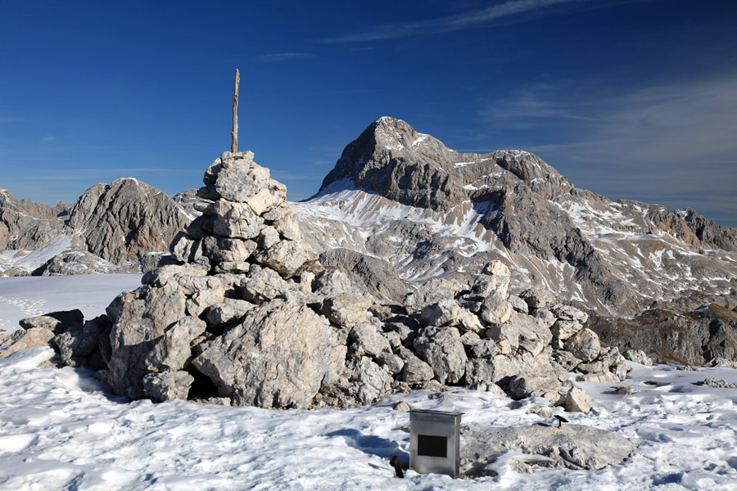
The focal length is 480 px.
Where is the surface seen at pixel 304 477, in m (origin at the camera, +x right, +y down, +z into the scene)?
(-1.05, 3.80, 7.91)

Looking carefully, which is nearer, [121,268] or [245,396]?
[245,396]

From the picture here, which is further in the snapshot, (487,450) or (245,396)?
(245,396)

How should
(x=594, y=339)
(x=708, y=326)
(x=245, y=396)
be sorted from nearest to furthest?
(x=245, y=396), (x=594, y=339), (x=708, y=326)

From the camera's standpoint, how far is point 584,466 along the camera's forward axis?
28.6ft

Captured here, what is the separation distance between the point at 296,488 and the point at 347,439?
7.46 feet

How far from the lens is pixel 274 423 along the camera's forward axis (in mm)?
10438

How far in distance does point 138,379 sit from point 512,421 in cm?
922

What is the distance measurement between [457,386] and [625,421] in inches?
173

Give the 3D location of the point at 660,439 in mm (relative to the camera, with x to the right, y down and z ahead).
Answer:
(6000, 3980, 9945)

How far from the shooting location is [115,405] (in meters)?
11.3

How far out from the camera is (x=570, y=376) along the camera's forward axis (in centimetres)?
1534

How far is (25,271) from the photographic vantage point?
64000 mm

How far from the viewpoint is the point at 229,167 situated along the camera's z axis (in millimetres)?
16844

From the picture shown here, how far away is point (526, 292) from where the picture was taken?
1825 centimetres

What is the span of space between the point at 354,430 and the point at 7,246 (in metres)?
90.3

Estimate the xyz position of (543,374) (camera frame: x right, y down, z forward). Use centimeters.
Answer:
(512, 378, 1418)

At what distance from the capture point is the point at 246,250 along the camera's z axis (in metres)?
16.0

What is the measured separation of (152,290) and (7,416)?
14.3 feet

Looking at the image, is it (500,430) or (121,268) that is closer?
(500,430)

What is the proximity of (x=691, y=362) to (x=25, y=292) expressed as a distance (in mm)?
46988

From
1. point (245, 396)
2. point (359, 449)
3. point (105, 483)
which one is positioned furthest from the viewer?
point (245, 396)

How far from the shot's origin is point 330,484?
7.77 metres
